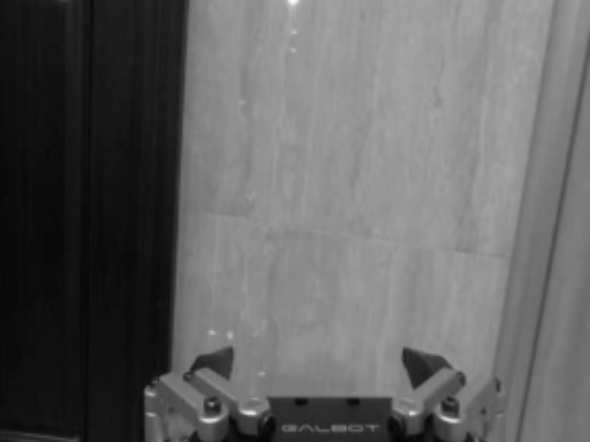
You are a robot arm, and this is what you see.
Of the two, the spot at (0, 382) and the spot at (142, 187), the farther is the spot at (0, 382).
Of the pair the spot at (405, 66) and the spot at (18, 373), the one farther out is the spot at (18, 373).
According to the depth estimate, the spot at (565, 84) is 17.9 inches from the camera.
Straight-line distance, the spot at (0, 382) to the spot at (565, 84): 37.4 inches.
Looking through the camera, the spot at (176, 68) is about 18.3 inches away.
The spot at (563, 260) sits 19.9 inches from the camera.
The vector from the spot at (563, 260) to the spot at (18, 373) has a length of 35.5 inches.
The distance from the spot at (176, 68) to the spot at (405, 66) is 12.0 inches.
